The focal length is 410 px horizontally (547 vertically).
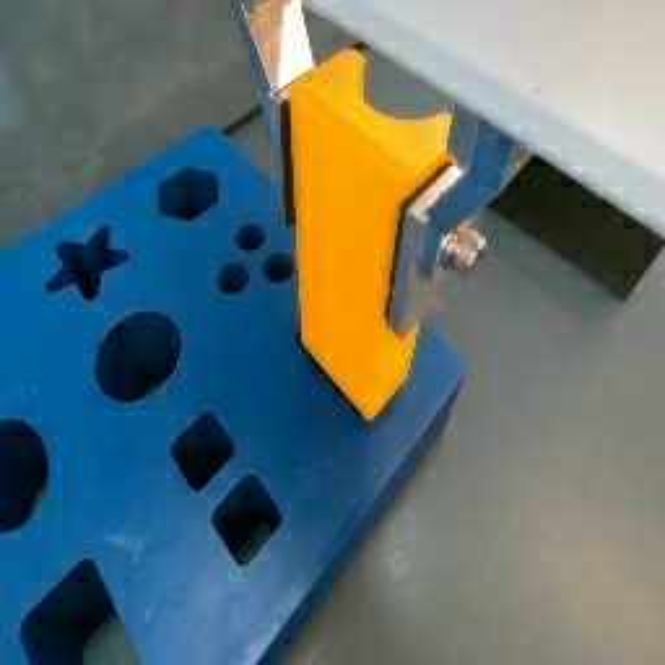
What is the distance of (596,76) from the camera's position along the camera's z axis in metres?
0.059

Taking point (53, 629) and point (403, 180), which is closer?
point (403, 180)

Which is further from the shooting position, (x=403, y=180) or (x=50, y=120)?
(x=50, y=120)

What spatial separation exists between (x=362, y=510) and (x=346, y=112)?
12.0 cm

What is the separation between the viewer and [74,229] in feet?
0.821

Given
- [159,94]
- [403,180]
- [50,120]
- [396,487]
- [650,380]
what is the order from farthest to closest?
[159,94]
[50,120]
[650,380]
[396,487]
[403,180]

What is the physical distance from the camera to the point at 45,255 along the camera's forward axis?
0.787 feet

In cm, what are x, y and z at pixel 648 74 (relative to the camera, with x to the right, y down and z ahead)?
(4.5, -2.8, 5.7)

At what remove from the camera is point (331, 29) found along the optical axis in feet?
1.426

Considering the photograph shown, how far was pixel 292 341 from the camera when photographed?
0.214 metres

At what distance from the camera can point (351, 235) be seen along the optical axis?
0.129 m

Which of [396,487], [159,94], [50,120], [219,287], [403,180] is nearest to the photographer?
[403,180]

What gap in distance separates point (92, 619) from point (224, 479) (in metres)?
0.084

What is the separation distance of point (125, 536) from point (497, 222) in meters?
0.309

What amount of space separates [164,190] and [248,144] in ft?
0.410

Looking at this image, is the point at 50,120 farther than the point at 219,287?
Yes

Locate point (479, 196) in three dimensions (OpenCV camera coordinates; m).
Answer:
(0.036, -0.024, 0.095)

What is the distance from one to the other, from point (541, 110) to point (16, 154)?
0.350 metres

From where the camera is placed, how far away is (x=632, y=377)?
0.871 feet

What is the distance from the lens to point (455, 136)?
0.303ft

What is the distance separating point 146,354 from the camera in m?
0.241

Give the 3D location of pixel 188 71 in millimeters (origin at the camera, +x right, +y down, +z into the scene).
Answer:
(-120, -175, 356)

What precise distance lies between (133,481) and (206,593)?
0.051 meters
